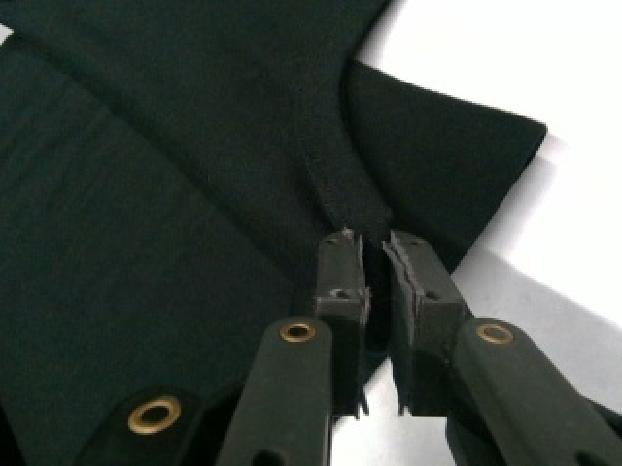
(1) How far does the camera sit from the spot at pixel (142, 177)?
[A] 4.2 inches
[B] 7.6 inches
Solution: B
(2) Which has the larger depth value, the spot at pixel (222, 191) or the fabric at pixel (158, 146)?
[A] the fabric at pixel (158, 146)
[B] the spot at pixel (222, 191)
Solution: A
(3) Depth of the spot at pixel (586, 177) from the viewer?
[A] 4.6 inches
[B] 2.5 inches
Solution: A
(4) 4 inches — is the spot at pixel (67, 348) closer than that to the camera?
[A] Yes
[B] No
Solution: B
